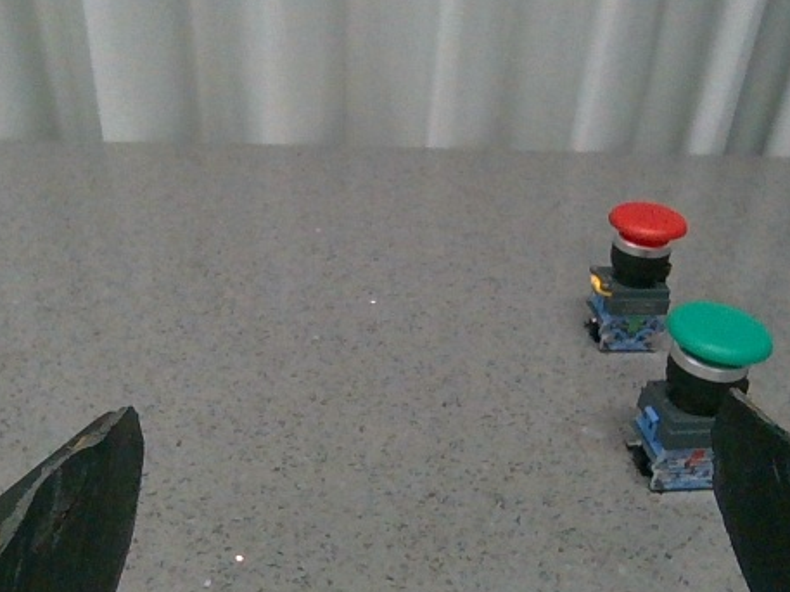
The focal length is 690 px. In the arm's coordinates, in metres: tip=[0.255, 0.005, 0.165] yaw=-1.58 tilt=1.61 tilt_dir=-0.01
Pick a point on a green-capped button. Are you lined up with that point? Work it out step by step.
Green-capped button: pixel (723, 336)
Spot straight below the gripper: below the picture
Gap right in the picture ≈ 0.128 m
Gap up in the picture ≈ 0.132 m
Picture right, in the arm's axes = (cos(yaw), sin(yaw)) = (cos(-1.58), sin(-1.58)) = (-0.009, -1.000)
Picture up, in the arm's axes = (-sin(yaw), cos(yaw)) = (1.000, -0.009)
Move = gap right × picture right + gap up × picture up = 0.128 × (-0.009, -1.000) + 0.132 × (1.000, -0.009) = (0.131, -0.129) m
New position = tip + move = (0.255, 0.005) + (0.131, -0.129) = (0.386, -0.124) m
Length of the move = √(0.131² + (-0.129)²) = 0.184 m
Lined up (within 0.02 m)? 0.184 ≥ 0.02, so no
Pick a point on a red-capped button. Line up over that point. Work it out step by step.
Red-capped button: pixel (647, 224)
Spot straight below the gripper: below the picture
Gap right in the picture ≈ 0.139 m
Gap up in the picture ≈ 0.235 m
Picture right, in the arm's axes = (cos(yaw), sin(yaw)) = (cos(-1.58), sin(-1.58)) = (-0.009, -1.000)
Picture up, in the arm's axes = (-sin(yaw), cos(yaw)) = (1.000, -0.009)
Move = gap right × picture right + gap up × picture up = 0.139 × (-0.009, -1.000) + 0.235 × (1.000, -0.009) = (0.234, -0.141) m
New position = tip + move = (0.255, 0.005) + (0.234, -0.141) = (0.489, -0.136) m
Length of the move = √(0.234² + (-0.141)²) = 0.273 m
Lined up before moving (within 0.02 m)? 0.273 ≥ 0.02, so no
